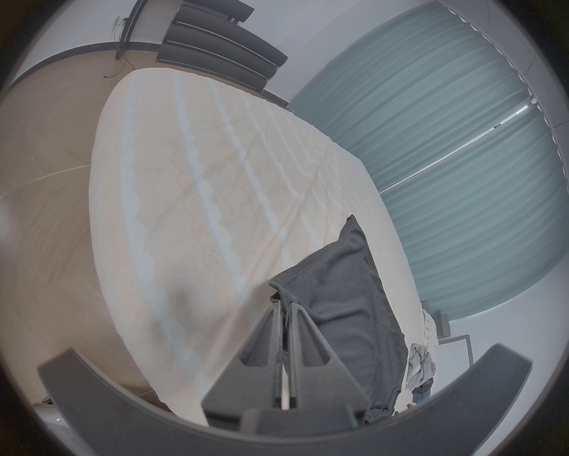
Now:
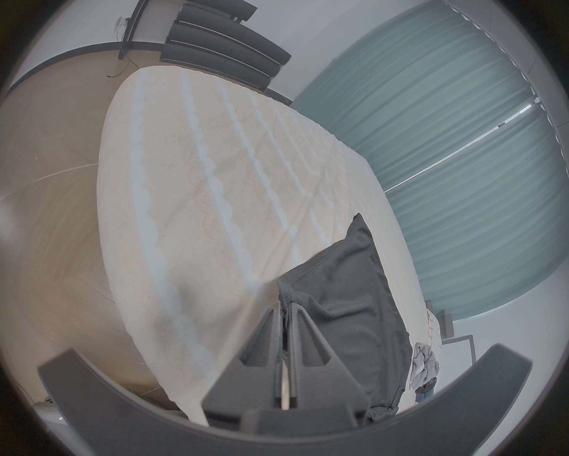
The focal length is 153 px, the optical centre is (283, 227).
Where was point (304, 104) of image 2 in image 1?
[299, 106]
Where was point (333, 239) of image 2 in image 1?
[325, 241]
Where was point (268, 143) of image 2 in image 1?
[260, 145]
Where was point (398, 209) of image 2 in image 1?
[394, 210]
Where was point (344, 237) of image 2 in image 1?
[336, 239]
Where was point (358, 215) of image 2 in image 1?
[352, 216]
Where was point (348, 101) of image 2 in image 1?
[344, 102]
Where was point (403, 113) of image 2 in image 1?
[398, 115]
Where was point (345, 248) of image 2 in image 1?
[338, 251]
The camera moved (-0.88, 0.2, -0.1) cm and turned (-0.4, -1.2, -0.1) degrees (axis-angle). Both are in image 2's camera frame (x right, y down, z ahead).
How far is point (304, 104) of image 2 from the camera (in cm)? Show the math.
In image 1: (299, 106)
Lens distortion: too large to triangulate
Depth ≈ 166.2 cm
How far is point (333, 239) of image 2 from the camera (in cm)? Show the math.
In image 1: (325, 241)
Lens distortion: small
Corrected for the turn = (325, 241) rotated by (0.4, 1.2, 0.1) degrees = (328, 240)
Shift in x = 328 - 333 = -5 px, too small to triangulate
Depth ≈ 26.1 cm
